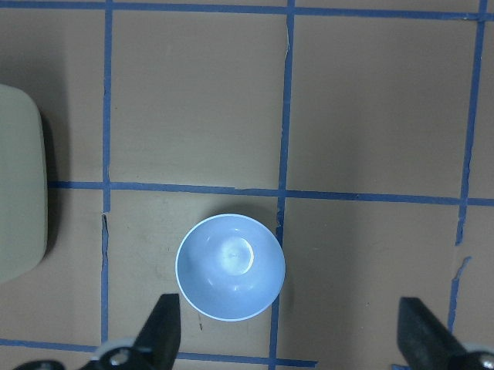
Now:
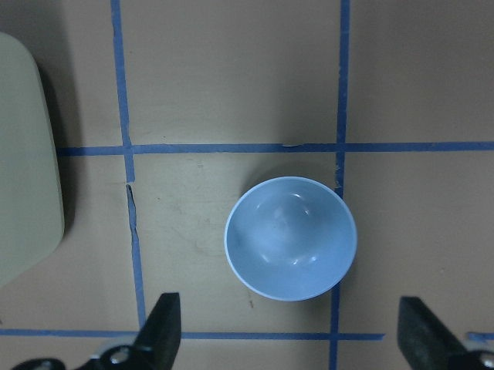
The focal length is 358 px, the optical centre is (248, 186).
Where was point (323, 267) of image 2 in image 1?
[261, 294]
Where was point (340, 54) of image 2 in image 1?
[281, 119]
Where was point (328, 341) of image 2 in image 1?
[267, 366]
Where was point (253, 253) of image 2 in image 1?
[203, 280]
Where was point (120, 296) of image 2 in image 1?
[87, 312]
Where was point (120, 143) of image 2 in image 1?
[101, 180]
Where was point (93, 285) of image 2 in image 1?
[65, 301]
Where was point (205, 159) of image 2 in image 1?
[169, 196]
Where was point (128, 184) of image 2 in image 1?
[104, 214]
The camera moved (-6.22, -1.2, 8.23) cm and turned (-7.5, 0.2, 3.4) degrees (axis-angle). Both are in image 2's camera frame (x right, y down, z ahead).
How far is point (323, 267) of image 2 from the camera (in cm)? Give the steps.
Same point in image 1: (261, 294)
Lens distortion: small
Corrected for the turn = (261, 294) rotated by (7.5, -0.2, -3.4) degrees = (264, 244)
Shift in x = 264 − 323 = -59 px
Pixels from centre = 264 − 248 = 16 px
Depth = (focal length × move right − pixels from centre × move ahead) ÷ shift = (358 × (-6.22) − 16 × 8.23) ÷ (-59) = (-2226.76 − 131.68) ÷ (-59) = -2358.44 ÷ (-59) = 40.0 cm
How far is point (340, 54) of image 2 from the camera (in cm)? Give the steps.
Same point in image 1: (281, 119)
Lens distortion: small
Corrected for the turn = (281, 119) rotated by (7.5, -0.2, -3.4) degrees = (275, 67)
Shift in x = 275 − 340 = -65 px
Pixels from centre = 275 − 248 = 27 px
Depth = (focal length × move right − pixels from centre × move ahead) ÷ shift = (358 × (-6.22) − 27 × 8.23) ÷ (-65) = (-2226.76 − 222.21) ÷ (-65) = -2448.97 ÷ (-65) = 37.7 cm
